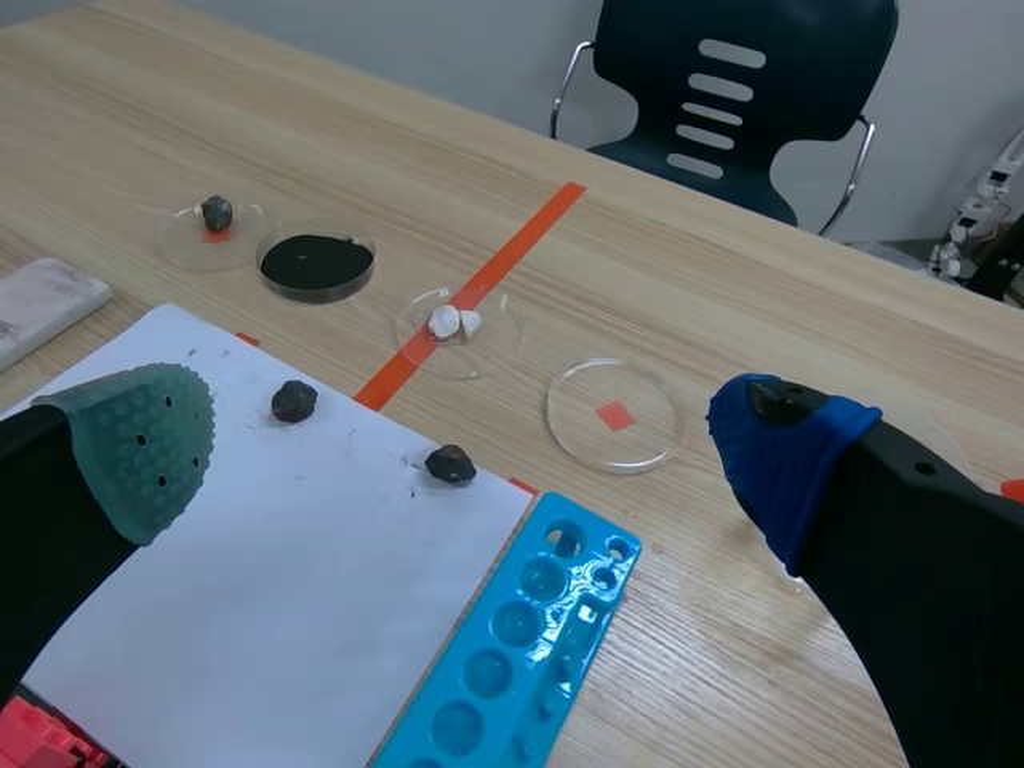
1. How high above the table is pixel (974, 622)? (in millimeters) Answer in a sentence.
It's 265 millimeters up.
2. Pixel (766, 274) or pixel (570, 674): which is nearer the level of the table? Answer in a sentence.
Pixel (766, 274) is lower.
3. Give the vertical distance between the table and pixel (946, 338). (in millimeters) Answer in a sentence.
It's 0 millimeters up.
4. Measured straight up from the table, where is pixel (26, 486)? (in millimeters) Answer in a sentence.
It's 255 millimeters up.
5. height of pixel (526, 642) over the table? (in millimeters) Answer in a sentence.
It's 71 millimeters up.
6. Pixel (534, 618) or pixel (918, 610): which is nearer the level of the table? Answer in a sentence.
Pixel (534, 618) is lower.
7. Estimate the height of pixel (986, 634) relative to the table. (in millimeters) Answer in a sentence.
It's 265 millimeters up.
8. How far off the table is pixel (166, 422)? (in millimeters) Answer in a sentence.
It's 243 millimeters up.
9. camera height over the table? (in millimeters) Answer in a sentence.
The camera is at 327 millimeters.
